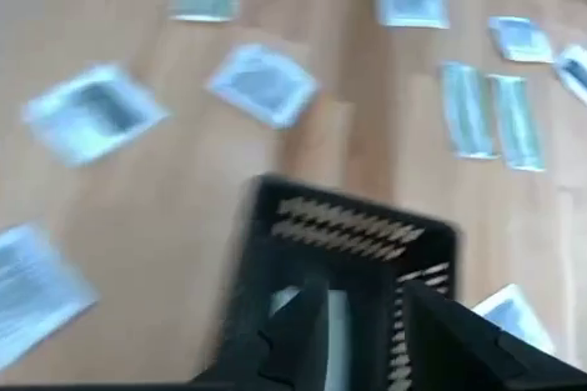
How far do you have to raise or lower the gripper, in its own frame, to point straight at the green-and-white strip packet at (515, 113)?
up 2.5 cm
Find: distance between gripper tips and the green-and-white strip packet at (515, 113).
28.3 cm
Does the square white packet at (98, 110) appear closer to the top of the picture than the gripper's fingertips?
yes
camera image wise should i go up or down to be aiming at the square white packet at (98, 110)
up
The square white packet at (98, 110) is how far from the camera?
23.9 cm
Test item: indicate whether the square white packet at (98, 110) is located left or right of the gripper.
left
